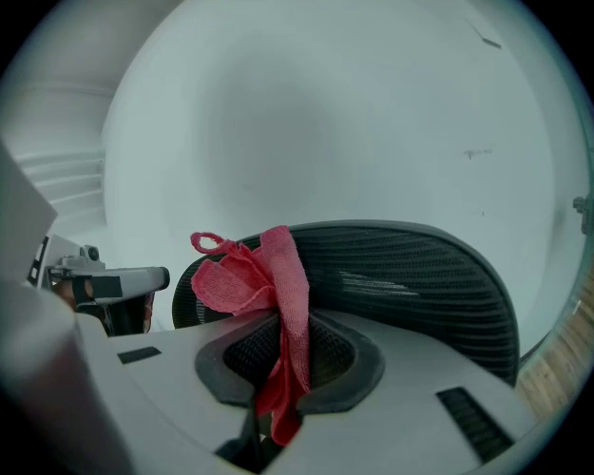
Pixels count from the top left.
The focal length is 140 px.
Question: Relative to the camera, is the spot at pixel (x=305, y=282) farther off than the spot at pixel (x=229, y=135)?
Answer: no

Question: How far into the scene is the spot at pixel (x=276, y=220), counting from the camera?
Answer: 23.2 centimetres

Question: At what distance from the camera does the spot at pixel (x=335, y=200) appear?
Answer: 19.9 centimetres

